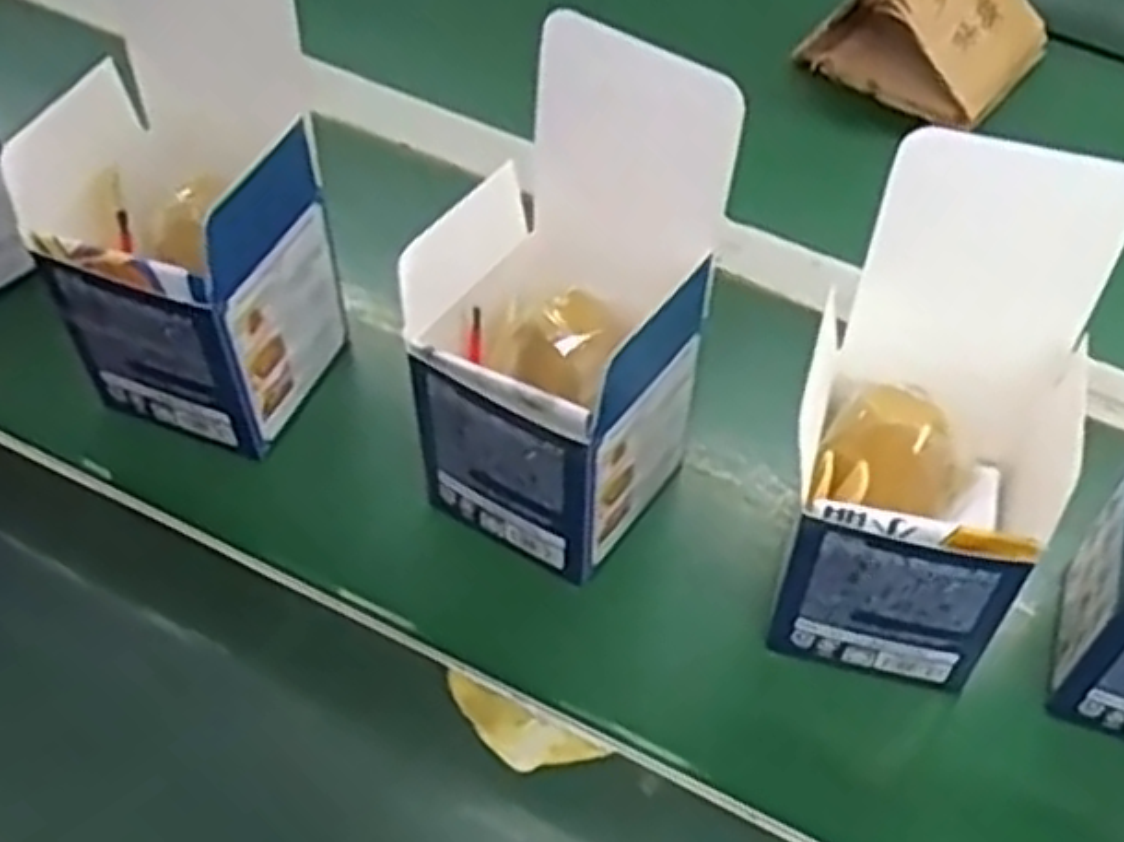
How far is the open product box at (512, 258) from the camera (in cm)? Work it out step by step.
Endpoints: (603, 23), (505, 547)
Physical size ≈ 20.1 cm
Size in the image = √((603 - 505)² + (547 - 23)²) = 533 px
Focal length ≈ 1180 px
Depth = focal length × physical size / size in the image = 1180 × 20.1 / 533 = 44.5 cm
